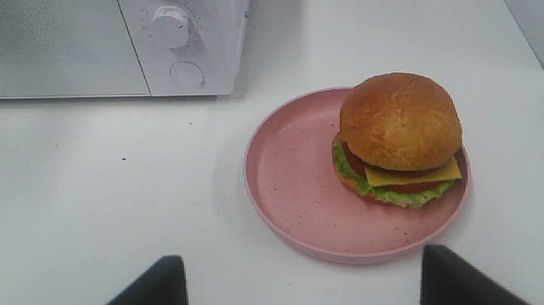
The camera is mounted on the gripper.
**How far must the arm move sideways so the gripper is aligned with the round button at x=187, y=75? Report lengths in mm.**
left 110 mm

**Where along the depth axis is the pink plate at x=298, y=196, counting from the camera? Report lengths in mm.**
450 mm

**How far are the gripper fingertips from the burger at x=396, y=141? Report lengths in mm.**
276 mm

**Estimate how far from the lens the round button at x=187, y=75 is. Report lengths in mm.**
496 mm

